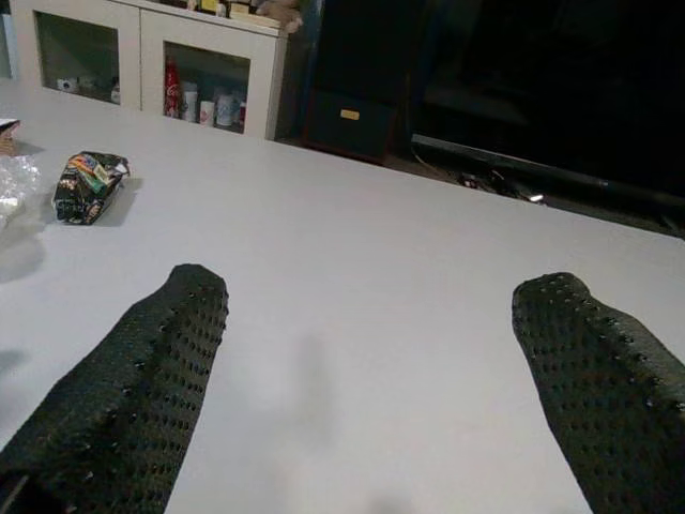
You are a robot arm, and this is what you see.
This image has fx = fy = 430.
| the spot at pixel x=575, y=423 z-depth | 0.079 metres |
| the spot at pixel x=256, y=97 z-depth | 1.143 metres |
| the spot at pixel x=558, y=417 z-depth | 0.085 metres |
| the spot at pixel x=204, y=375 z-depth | 0.088 metres |
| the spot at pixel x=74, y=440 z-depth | 0.055 metres |
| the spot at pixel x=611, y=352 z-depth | 0.070 metres |
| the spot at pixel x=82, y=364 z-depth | 0.065 metres |
